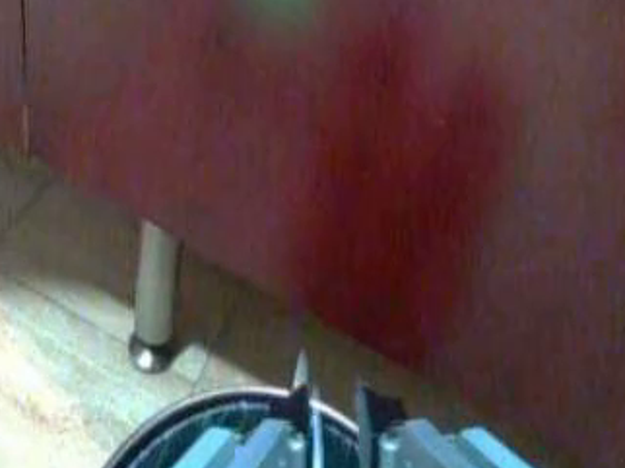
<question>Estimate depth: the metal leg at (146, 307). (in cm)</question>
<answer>Approximately 73.3 centimetres.</answer>
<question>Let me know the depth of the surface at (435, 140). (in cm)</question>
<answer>48.8 centimetres from the camera.</answer>
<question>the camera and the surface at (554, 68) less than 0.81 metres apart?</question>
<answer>yes</answer>
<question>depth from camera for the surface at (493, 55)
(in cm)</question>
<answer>44.9 centimetres or so.</answer>
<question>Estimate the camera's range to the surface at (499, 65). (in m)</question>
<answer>The depth is 0.450 metres.</answer>
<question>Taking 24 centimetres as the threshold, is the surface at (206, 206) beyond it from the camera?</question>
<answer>yes</answer>
